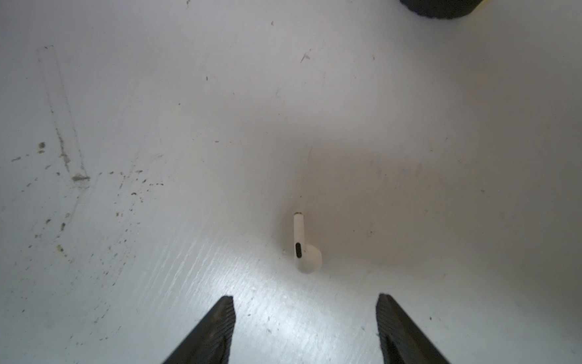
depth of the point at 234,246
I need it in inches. 6 in
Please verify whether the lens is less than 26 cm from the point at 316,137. Yes
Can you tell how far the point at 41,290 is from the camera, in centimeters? 15 cm
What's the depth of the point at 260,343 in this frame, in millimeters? 140 mm
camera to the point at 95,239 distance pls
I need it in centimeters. 15 cm
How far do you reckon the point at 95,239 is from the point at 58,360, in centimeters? 8 cm
